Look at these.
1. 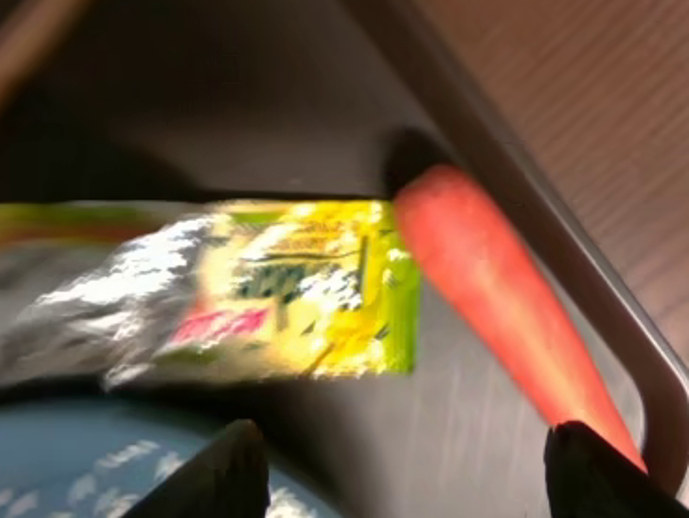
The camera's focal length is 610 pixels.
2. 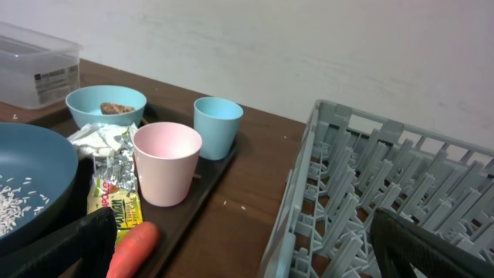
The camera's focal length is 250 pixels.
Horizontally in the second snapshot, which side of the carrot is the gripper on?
right
